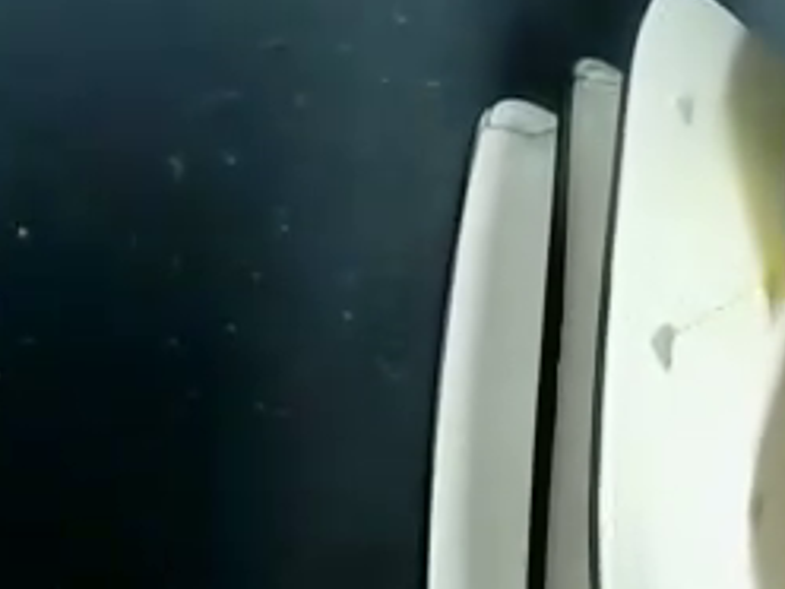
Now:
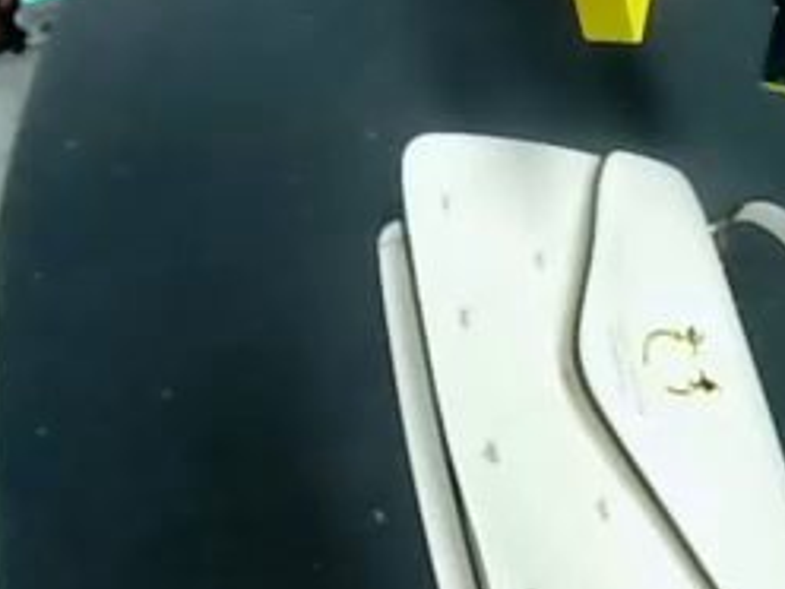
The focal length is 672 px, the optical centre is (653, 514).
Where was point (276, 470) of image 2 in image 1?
[175, 479]
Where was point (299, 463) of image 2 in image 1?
[220, 479]
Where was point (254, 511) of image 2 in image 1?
[115, 551]
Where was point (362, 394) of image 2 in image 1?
[372, 380]
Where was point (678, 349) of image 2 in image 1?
out of view
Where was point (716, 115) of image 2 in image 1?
out of view
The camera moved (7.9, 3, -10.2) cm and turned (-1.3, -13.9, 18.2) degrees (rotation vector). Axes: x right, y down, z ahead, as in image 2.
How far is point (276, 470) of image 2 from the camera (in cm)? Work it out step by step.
Same point in image 1: (175, 479)
Lens distortion: too large to triangulate
Estimated depth ≈ 21.6 cm
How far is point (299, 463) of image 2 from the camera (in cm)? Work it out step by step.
Same point in image 1: (220, 479)
Lens distortion: too large to triangulate
Estimated depth ≈ 22.0 cm
